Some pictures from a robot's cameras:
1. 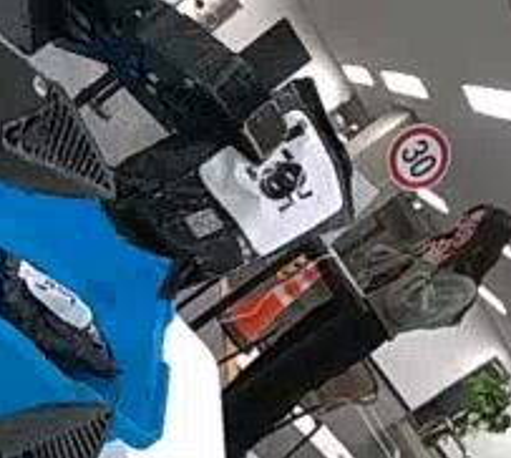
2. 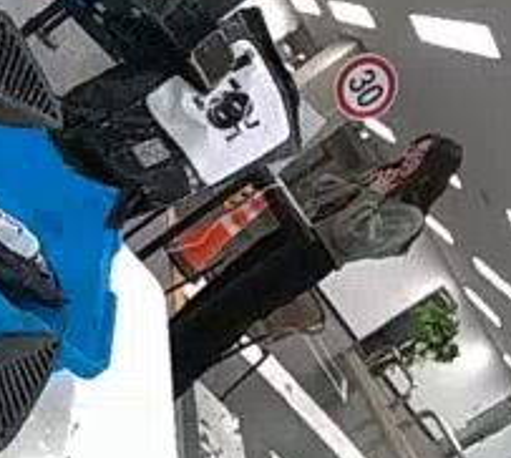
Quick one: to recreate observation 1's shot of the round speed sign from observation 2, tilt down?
no
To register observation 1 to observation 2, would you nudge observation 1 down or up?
up
